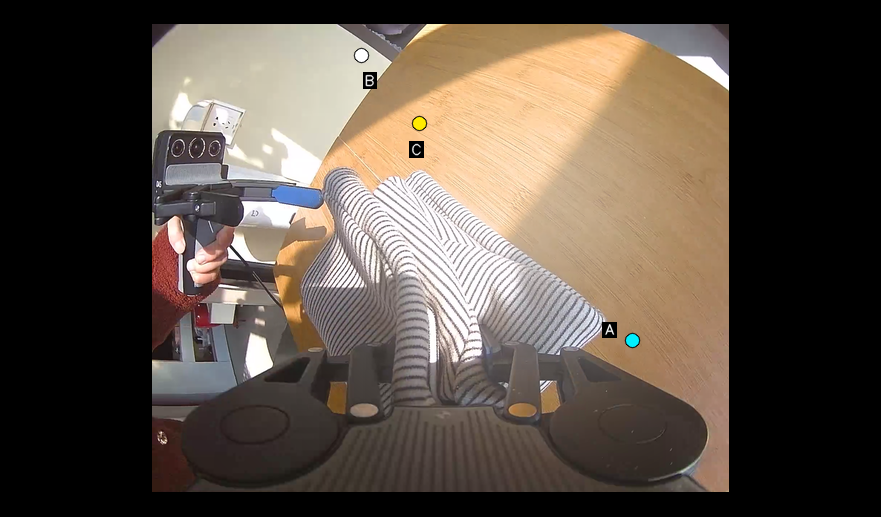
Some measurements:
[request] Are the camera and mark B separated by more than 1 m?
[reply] no
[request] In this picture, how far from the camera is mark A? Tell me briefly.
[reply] Mark A sits 0.141 m from the camera.
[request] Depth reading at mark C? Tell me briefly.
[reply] Seen from the camera, mark C lies at a depth of 0.263 m.
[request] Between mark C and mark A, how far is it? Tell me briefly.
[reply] Going straight from mark A to mark C covers 0.282 m.
